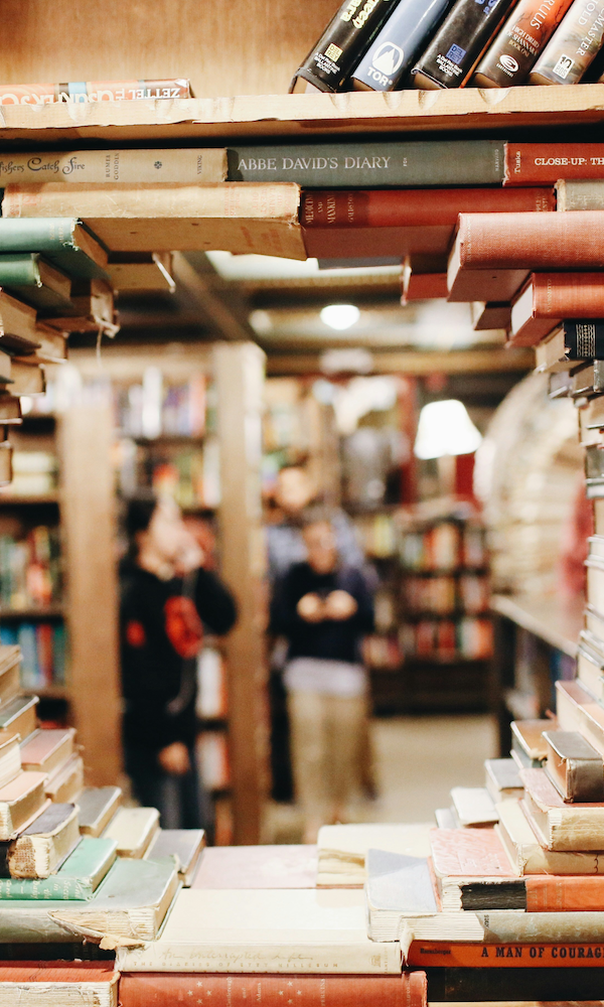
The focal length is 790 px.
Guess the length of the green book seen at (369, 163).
I'd say 22 centimeters.
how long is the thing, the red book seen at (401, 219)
I make the red book seen at (401, 219) about 20 centimeters.
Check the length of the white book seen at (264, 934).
Estimated 21 centimeters.
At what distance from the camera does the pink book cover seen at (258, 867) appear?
That's 72 centimeters.
